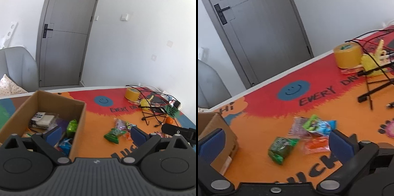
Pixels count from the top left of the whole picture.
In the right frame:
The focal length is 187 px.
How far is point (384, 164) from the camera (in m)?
0.078
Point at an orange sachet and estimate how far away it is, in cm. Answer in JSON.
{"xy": [316, 145], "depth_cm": 29.7}
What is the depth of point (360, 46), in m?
0.478
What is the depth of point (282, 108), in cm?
46.5
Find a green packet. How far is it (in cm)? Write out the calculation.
Position in the image: (281, 147)
Endpoints: (273, 141), (290, 153)
Size in the image = sqrt((290 - 273)**2 + (153 - 141)**2) = 21 px
Real size ~ 3.6 cm
Depth = focal length * real size / size in the image = 187 * 3.6 / 21 = 32.1 cm
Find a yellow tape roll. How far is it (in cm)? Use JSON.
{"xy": [348, 55], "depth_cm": 47.7}
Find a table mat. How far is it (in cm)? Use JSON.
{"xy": [345, 119], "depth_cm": 34.4}
